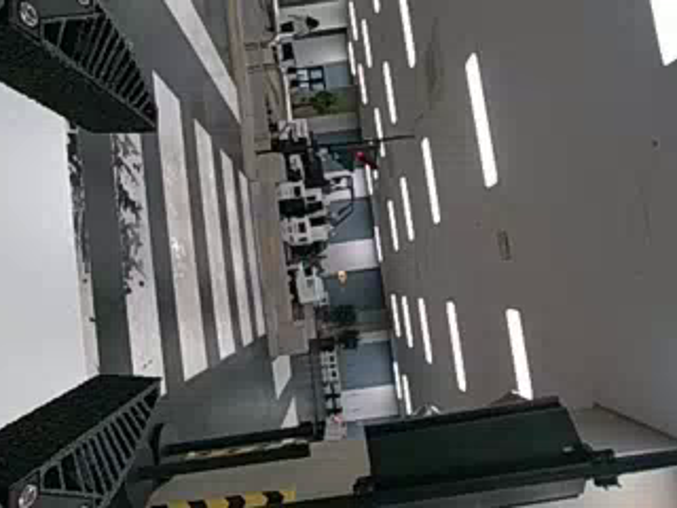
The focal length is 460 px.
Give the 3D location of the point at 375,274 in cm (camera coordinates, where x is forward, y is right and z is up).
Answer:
(1361.3, 108.6, -59.4)

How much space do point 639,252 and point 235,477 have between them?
2.554 metres

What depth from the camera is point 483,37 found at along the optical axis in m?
4.140

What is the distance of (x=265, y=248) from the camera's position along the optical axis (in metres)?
7.199

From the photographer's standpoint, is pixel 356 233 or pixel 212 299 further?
pixel 356 233

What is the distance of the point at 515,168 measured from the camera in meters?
3.815

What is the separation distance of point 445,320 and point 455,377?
856mm

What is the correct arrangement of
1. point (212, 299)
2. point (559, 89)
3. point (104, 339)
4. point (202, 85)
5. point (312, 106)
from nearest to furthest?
point (104, 339)
point (559, 89)
point (212, 299)
point (202, 85)
point (312, 106)

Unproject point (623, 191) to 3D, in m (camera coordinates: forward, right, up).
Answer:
(2.457, 1.512, 0.332)

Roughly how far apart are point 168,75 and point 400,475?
3436 mm

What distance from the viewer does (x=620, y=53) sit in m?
2.324

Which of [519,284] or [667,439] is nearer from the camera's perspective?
[667,439]

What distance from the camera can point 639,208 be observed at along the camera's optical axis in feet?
7.706

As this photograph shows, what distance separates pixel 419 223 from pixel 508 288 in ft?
12.701

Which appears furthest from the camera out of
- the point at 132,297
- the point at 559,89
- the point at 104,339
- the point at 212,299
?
the point at 212,299

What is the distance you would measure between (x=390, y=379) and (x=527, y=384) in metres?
10.339

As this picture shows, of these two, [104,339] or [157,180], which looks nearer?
[104,339]

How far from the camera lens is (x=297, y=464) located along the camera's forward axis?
2.715 m

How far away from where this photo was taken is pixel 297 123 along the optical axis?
948.1 cm

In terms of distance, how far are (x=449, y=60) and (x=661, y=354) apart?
3980mm

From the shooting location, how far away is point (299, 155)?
957.7cm

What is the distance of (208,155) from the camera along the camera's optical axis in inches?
182.11

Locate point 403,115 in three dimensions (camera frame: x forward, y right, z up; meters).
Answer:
(8.204, 1.148, 2.474)
